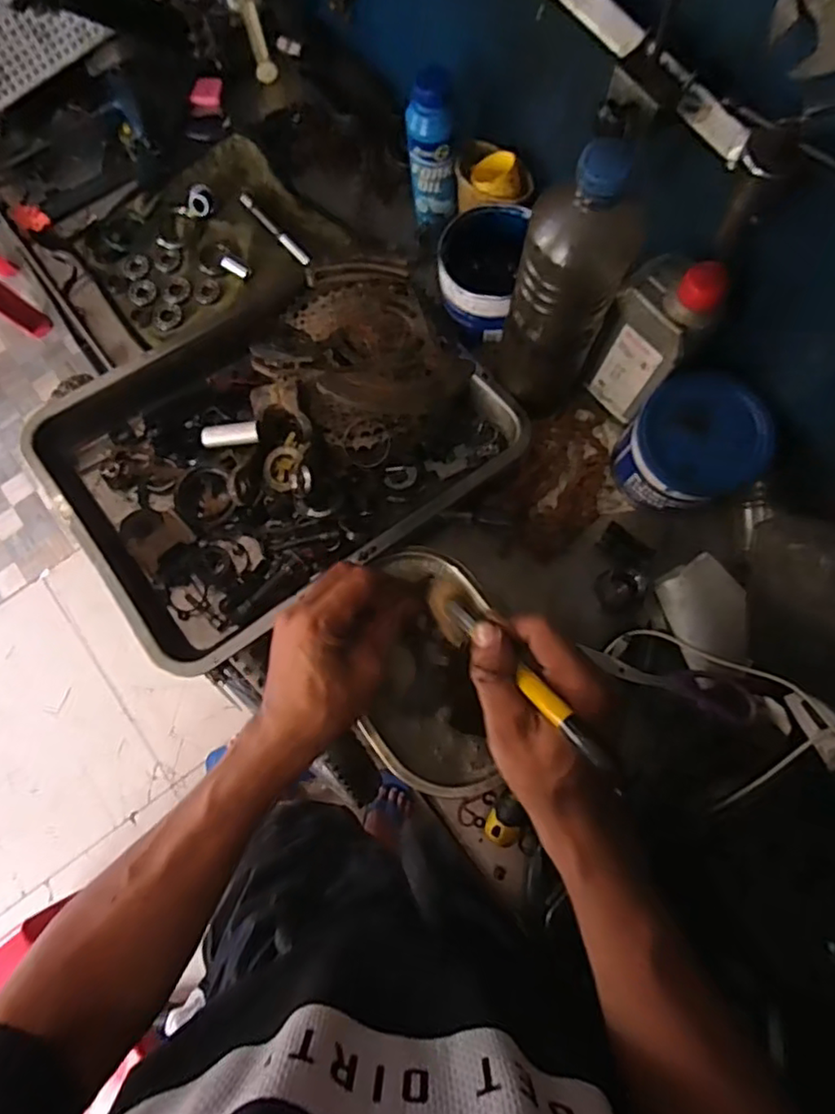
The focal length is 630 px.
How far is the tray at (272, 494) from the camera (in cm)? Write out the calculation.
Edges: (105, 585), (459, 352)
Actual size ≈ 39.6 cm
Size in the image = sqrt((459 - 105)^2 + (585 - 352)^2) = 424 px
Distance from the camera = focal length * actual size / size in the image = 630 * 39.6 / 424 = 58.8 cm
